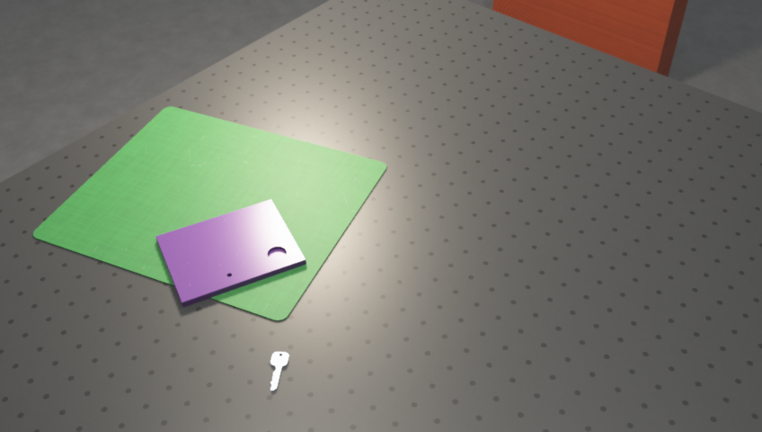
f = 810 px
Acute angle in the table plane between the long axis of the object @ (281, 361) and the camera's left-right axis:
84 deg
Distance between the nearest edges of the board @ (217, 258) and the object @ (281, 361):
11.0 centimetres
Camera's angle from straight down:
47 deg
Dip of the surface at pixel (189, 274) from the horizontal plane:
0 deg
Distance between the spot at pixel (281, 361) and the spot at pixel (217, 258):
17.5 centimetres
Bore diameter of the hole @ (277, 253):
2.4 centimetres
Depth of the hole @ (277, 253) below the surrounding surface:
0.5 centimetres
